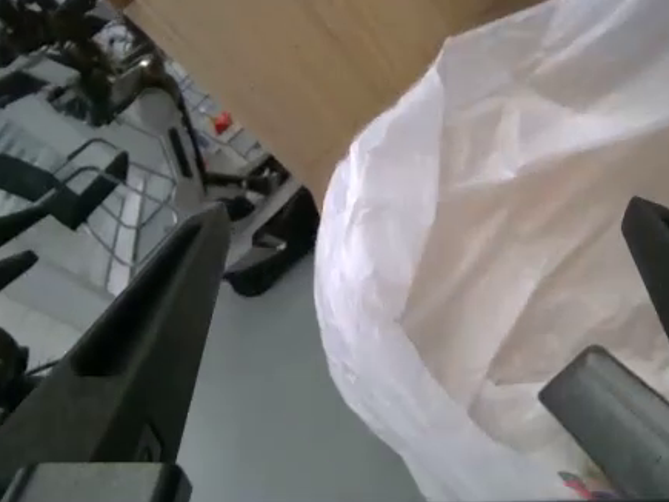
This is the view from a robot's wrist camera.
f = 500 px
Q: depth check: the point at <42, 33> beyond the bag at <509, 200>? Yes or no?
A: Yes
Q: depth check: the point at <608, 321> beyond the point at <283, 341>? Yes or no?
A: No
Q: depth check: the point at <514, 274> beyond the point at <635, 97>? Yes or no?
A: Yes
